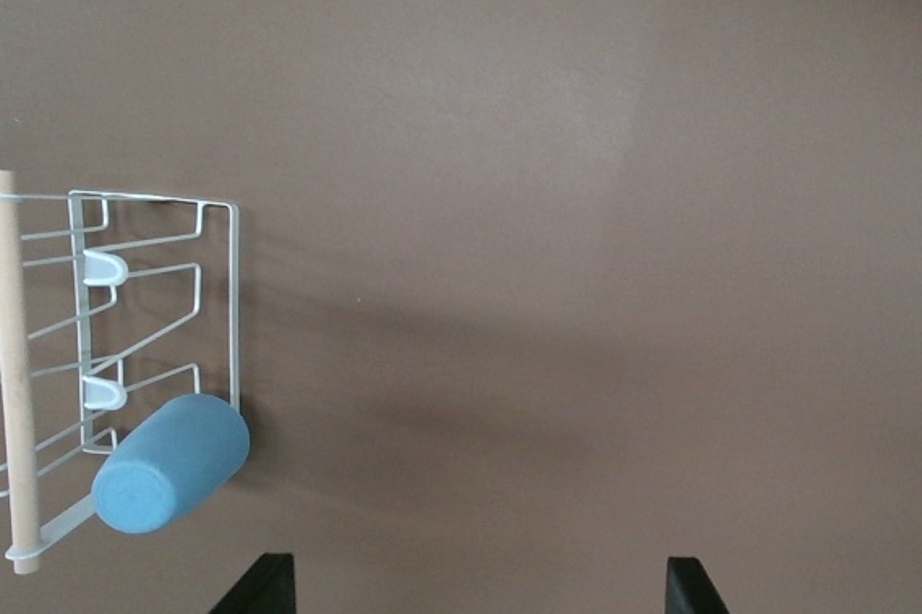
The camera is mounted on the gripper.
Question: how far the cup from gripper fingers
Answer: Estimated at 345 millimeters.

